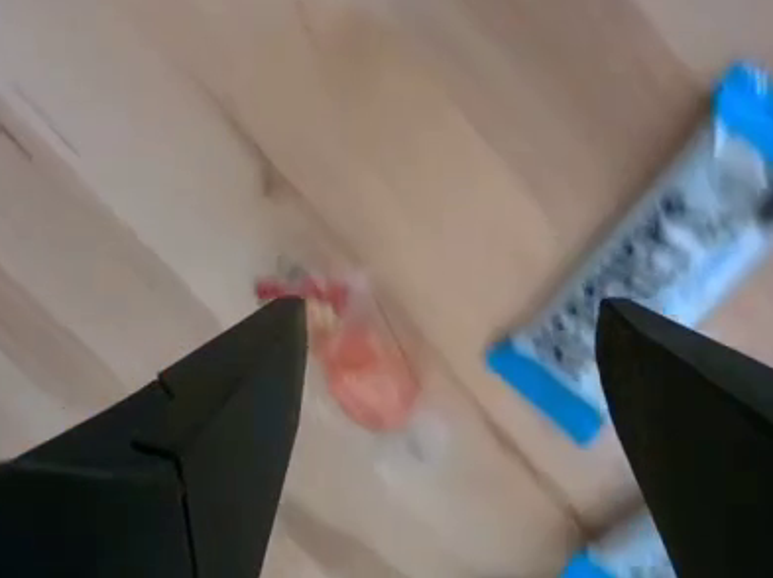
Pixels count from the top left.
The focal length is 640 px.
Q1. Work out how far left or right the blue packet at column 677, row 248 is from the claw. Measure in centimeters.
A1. Maybe 4.8 centimeters right.

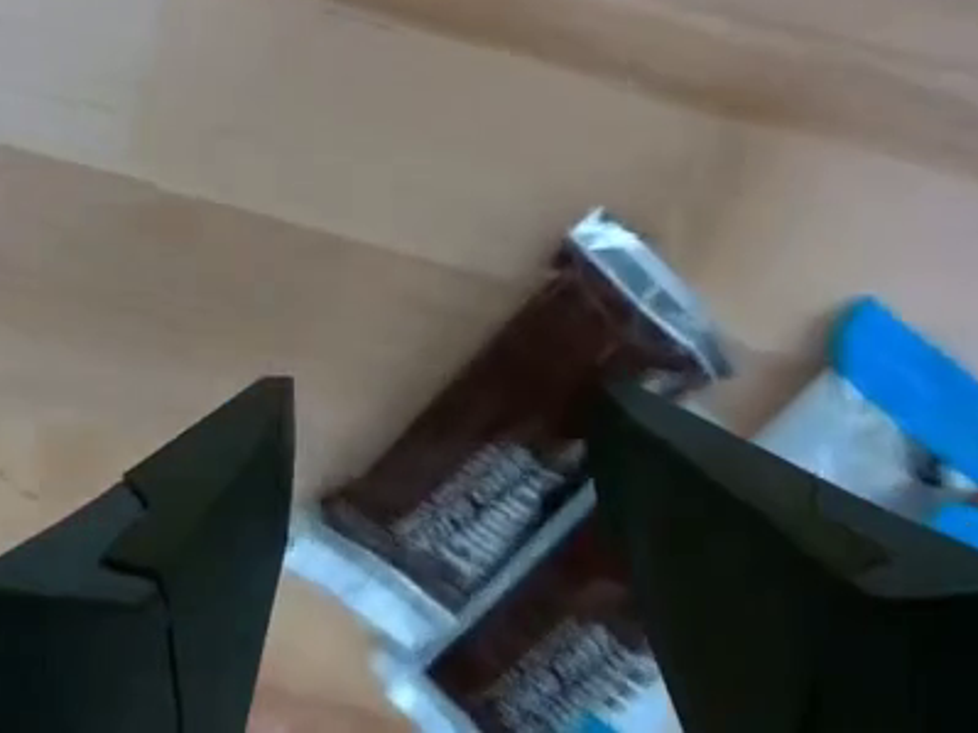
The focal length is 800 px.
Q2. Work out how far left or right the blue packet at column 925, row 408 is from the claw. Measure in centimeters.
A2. Maybe 6.8 centimeters right.

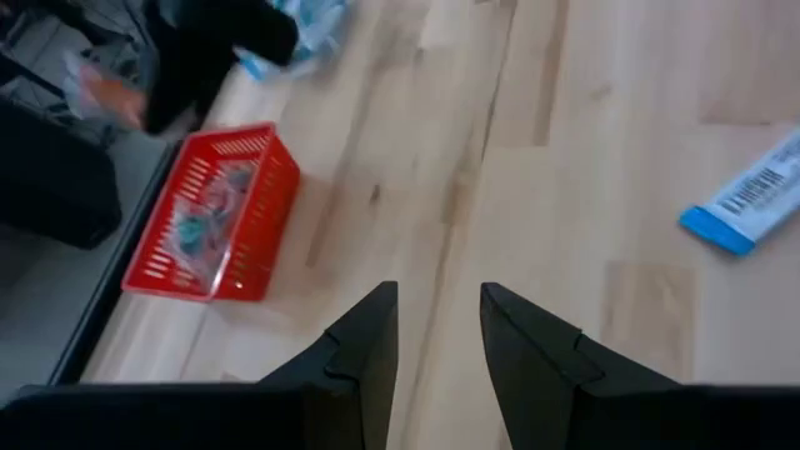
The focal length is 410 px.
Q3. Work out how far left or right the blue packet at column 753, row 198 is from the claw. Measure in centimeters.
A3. Maybe 16.9 centimeters right.

